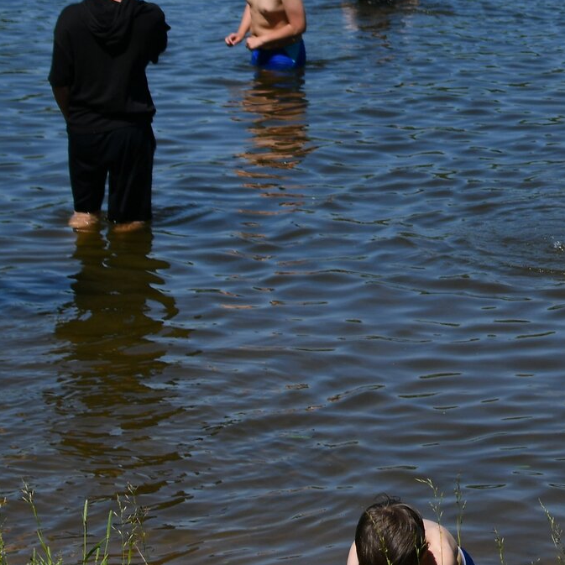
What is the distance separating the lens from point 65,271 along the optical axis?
9.64 metres

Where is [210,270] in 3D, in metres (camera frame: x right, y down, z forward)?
(-0.49, -0.08, 9.67)

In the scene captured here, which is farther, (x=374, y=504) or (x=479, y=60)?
(x=479, y=60)

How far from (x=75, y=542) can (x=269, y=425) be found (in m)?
1.51

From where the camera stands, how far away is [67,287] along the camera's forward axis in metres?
9.31

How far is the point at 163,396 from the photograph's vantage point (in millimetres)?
7613

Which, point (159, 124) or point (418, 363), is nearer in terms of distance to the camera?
point (418, 363)

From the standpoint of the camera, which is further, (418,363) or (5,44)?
(5,44)

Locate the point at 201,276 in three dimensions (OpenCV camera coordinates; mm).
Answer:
(-541, -39, 9556)

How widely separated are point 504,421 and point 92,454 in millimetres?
2083

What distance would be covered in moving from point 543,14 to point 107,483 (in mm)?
13735

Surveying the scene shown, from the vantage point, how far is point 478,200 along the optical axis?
438 inches

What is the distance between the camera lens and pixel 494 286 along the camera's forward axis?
30.5ft

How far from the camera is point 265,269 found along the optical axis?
9674 millimetres

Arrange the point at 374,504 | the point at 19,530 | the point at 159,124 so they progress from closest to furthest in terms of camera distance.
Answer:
1. the point at 374,504
2. the point at 19,530
3. the point at 159,124

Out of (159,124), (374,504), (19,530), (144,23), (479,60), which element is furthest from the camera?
(479,60)

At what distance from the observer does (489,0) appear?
2008cm

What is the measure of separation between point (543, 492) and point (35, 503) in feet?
7.59

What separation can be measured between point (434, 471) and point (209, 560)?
4.17 feet

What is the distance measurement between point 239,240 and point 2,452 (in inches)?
147

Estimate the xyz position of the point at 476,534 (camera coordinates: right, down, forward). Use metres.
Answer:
(0.85, 1.10, 6.16)

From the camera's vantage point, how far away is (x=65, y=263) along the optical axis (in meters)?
9.81

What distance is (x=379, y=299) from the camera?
357 inches
